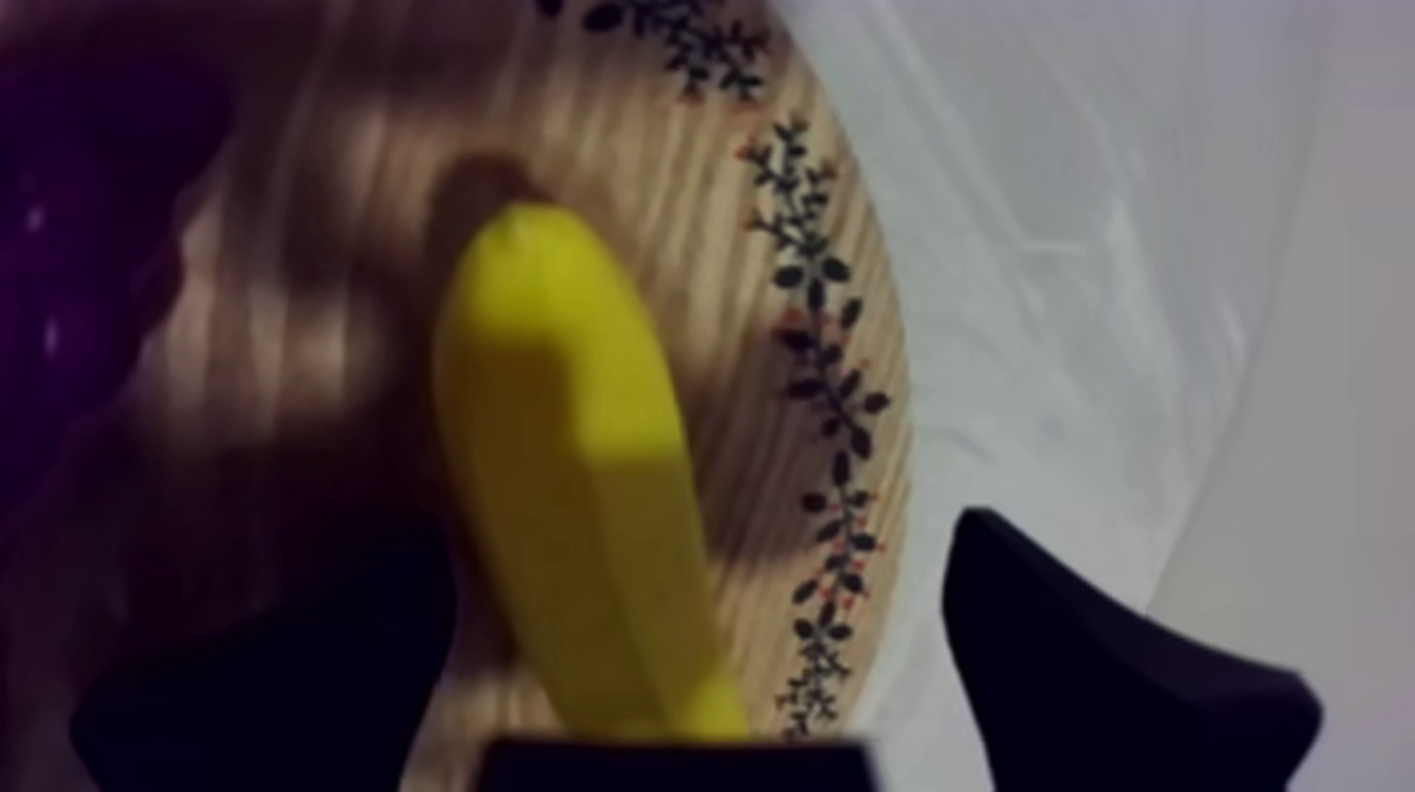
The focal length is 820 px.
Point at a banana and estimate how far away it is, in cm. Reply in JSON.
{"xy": [575, 496], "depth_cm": 10.6}
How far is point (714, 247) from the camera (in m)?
0.149
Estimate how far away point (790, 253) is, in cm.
15.7
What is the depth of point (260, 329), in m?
0.108
